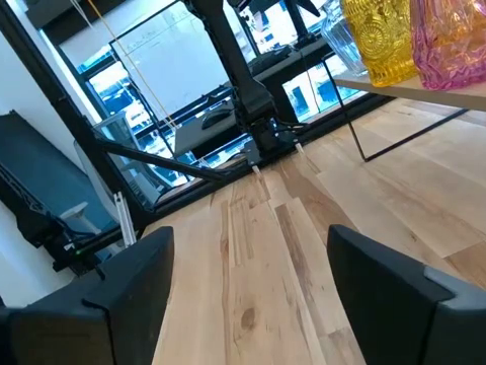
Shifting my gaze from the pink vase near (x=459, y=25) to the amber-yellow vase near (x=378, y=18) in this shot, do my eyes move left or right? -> Left
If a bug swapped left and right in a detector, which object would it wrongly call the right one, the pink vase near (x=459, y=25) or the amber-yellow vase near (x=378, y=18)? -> The amber-yellow vase
